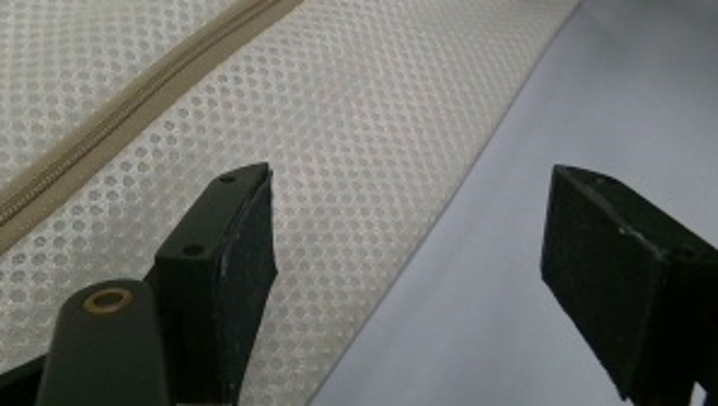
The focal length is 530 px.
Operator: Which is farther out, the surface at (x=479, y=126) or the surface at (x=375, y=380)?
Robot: The surface at (x=479, y=126)
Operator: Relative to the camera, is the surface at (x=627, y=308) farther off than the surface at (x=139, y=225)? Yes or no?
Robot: No
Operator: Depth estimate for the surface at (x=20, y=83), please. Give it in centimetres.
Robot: About 13.7 cm
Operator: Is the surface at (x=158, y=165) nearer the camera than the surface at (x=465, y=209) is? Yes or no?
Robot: Yes
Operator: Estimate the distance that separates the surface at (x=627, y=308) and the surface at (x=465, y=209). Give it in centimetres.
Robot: About 9.2 cm
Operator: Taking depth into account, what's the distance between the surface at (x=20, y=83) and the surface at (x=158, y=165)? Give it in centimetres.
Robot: About 4.3 cm
